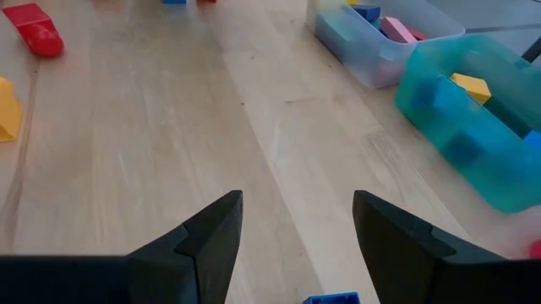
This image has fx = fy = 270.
Using depth, how far is the spot at pixel (63, 132) from the spot at pixel (286, 272)? Use centimeters. A rough figure will do. Answer in JSON. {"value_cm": 22}
Using depth, how far is the spot at pixel (256, 95) from the spot at pixel (338, 106)? Use centimeters. A rough figure will do. Answer in JSON. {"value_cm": 9}
Using depth, how far is the spot at pixel (314, 231) from the spot at pixel (12, 190)? Use centimeters. A rough figure will do. Answer in JSON. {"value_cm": 23}
Could you estimate how far the spot at pixel (12, 190) is from the camera? Use centimeters. A rough figure will do. Answer in JSON. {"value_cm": 20}
From this vantage point, how far off is the spot at pixel (338, 106)? Use centimeters. A rough figure will do. Answer in JSON. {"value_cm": 31}
Estimate depth: the spot at pixel (314, 231). Use centimeters. A rough figure will do. Answer in JSON. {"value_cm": 21}
What's the camera-distance offset of the spot at pixel (256, 95) beyond the spot at pixel (86, 184)? Use centimeters. A rough figure will do. Answer in JSON. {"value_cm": 9}
